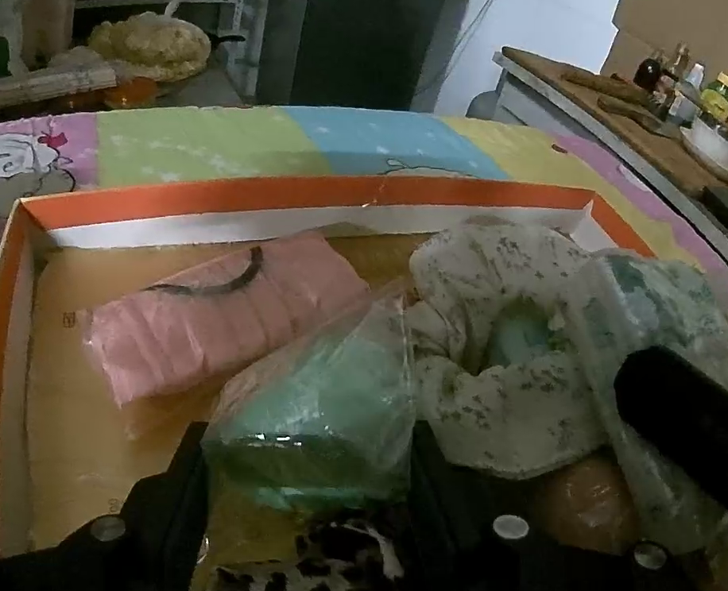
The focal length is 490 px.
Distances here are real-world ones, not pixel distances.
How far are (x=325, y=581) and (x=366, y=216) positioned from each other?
153 millimetres

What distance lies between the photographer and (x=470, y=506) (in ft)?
0.29

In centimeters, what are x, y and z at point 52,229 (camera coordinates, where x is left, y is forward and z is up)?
(11.4, 15.3, 2.5)

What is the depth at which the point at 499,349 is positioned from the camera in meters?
0.15

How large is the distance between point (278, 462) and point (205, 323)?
0.187 ft

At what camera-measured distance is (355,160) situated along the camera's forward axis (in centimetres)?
28.4

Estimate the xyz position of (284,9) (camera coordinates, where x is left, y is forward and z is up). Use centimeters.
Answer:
(28.3, 164.5, 111.6)

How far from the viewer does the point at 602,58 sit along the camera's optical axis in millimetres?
1340

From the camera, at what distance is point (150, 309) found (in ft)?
0.46

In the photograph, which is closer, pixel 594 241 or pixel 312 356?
pixel 312 356

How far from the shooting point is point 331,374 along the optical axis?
111 mm

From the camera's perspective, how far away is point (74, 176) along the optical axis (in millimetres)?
212

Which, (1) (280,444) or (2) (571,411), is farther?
(2) (571,411)

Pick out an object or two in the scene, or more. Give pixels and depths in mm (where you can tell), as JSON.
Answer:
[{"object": "pink folded cloth", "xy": [223, 326], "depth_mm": 143}, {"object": "patterned tablecloth", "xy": [199, 143], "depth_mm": 260}, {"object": "orange-rimmed cardboard box", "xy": [191, 196], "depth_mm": 171}, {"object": "floral cream cloth", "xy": [485, 326], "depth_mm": 154}, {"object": "clear bag", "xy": [327, 413]}]

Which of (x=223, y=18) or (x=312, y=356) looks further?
(x=223, y=18)

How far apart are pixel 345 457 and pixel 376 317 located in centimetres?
3.7

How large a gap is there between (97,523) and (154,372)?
0.189ft

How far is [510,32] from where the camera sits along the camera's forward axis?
165.2cm
